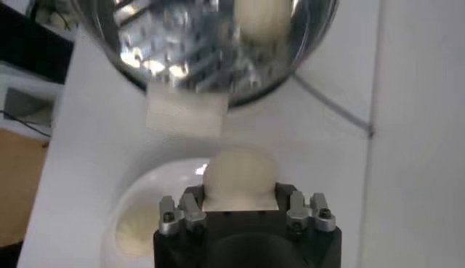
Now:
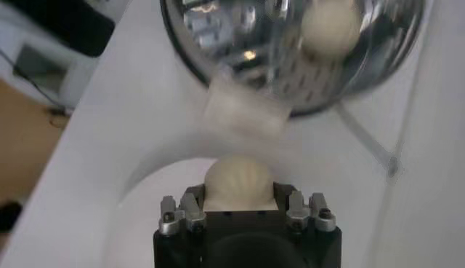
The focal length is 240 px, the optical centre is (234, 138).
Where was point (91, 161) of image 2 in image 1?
[76, 185]
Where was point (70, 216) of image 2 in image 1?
[68, 240]
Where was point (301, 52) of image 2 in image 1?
[241, 40]
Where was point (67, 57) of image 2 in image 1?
[51, 91]
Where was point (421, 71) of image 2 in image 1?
[384, 27]
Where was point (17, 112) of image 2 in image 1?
[20, 153]
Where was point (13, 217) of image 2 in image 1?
hidden
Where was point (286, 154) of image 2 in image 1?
[261, 139]
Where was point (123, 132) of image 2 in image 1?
[100, 152]
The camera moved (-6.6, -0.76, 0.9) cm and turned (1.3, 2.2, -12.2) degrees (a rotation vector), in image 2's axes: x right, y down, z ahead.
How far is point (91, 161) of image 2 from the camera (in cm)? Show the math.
In image 1: (76, 185)
Lens distortion: small
Corrected for the turn = (76, 185) rotated by (-1.3, -2.2, 12.2) degrees = (55, 155)
Shift in x = 55 - 91 = -36 px
Pixels from centre = 55 - 234 = -179 px
Depth = (focal length · move right - pixels from centre · move ahead) / shift = (240 · (-6.6) - (-179) · 0.9) / (-36) = (-1584 - (-161.1)) / (-36) = -1422.9 / (-36) = 39.5 cm
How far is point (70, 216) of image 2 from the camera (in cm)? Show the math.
In image 1: (68, 240)
Lens distortion: small
Corrected for the turn = (68, 240) rotated by (-1.3, -2.2, 12.2) degrees = (33, 210)
Shift in x = 33 - 70 = -37 px
Pixels from centre = 33 - 234 = -201 px
Depth = (focal length · move right - pixels from centre · move ahead) / shift = (240 · (-6.6) - (-201) · 0.9) / (-37) = (-1584 - (-180.9)) / (-37) = -1403.1 / (-37) = 37.9 cm
